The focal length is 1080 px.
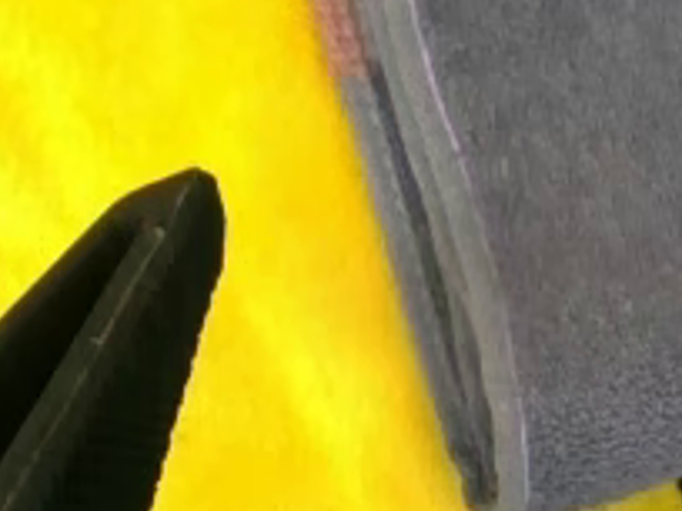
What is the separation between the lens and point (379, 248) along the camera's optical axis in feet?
0.69

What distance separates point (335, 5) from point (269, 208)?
40mm

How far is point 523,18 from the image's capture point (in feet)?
0.63

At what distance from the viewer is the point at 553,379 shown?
18.0 centimetres

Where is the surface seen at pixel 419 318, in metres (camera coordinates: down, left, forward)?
(0.012, -0.015, 0.199)

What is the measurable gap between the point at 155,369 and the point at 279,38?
0.381 ft

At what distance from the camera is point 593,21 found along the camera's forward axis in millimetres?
194

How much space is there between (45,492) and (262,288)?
0.12 meters

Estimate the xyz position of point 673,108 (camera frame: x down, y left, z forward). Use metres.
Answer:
(-0.027, -0.061, 0.193)

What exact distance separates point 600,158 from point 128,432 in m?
0.11

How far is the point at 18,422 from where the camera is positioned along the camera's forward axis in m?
0.10

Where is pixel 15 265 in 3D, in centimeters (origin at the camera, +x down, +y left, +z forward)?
(0.2, 5.9, 21.4)

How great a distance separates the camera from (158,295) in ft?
0.36

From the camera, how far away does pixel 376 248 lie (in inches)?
8.33

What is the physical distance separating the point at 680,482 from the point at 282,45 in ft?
0.38

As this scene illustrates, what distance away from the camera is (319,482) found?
20.9 cm

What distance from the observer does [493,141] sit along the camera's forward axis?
0.19 meters

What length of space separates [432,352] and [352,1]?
6.4 cm
